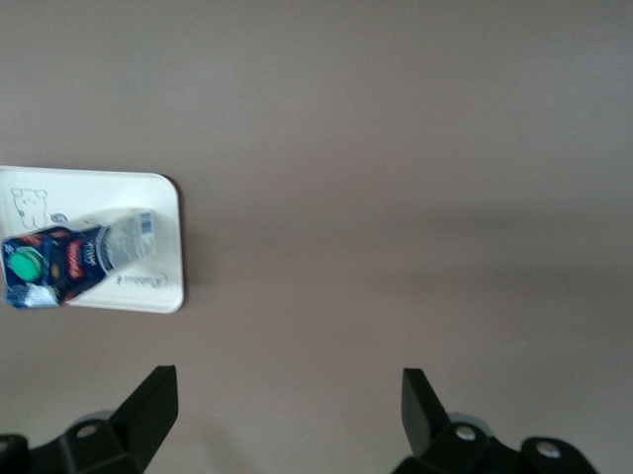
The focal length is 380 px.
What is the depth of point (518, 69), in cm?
47.3
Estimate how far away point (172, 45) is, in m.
0.514
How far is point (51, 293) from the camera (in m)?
0.401
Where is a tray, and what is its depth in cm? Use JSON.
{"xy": [41, 197], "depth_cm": 58.5}
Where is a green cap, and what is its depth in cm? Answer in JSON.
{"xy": [25, 262], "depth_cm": 39.2}
